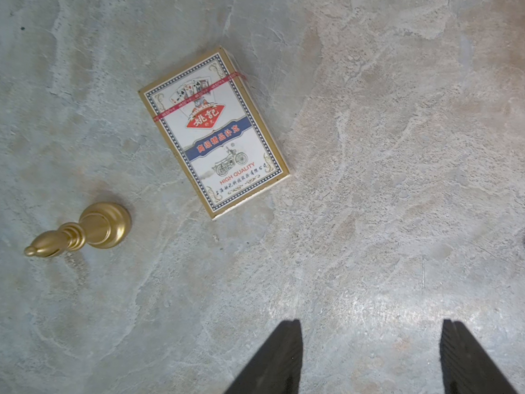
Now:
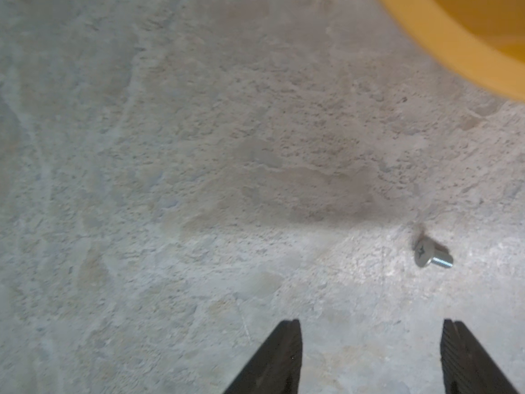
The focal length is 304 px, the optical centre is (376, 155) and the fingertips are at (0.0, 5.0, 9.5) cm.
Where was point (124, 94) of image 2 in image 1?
[400, 134]
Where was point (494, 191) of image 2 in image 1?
out of view
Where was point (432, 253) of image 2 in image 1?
out of view
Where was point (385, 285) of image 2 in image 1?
[506, 262]
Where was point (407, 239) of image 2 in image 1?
[522, 237]
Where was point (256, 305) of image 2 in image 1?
[433, 264]
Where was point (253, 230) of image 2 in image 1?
[444, 218]
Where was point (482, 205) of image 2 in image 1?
out of view
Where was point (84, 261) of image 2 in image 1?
[343, 222]
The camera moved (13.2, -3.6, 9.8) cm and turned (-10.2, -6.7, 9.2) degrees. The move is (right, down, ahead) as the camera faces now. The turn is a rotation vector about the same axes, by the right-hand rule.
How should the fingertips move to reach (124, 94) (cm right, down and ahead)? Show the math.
Same point in image 1: (400, 134)
Lens distortion: small
With the camera's turn undone = (400, 134) rotated by (10.2, 6.7, -9.2) degrees = (429, 71)
Shift in x = 429 - 124 = 305 px
Pixels from centre = 429 - 376 = 53 px
Depth = (focal length * move right - pixels from centre * move ahead) / shift = (304 * 13.2 - 53 * 9.8) / 305 = (4012.8 - 519.4) / 305 = 3493.4 / 305 = 11.5 cm
Right of the camera: about -9.5 cm
Down from the camera: about -2.1 cm
Offset = (right, down, depth) - fingertips = (-9.5, -2.1, 11.5) - (0.0, 5.0, 9.5) = (-9.5, -7.1, 2.0) cm
Between the fingers? no
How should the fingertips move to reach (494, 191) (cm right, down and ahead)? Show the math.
Same point in image 1: out of view, so can't triangulate
Estimated depth: about 12.1 cm
Right of the camera = (x - centre x) * depth / focal length = (494 - 376) * 12.1 / 304 = 4.7 cm
Down from the camera = (y - centre y) * depth / focal length = (191 - 155) * 12.1 / 304 = 1.4 cm
Offset = (right, down, depth) - fingertips = (4.7, 1.4, 12.1) - (0.0, 5.0, 9.5) = (4.7, -3.6, 2.6) cm
Between the fingers? no
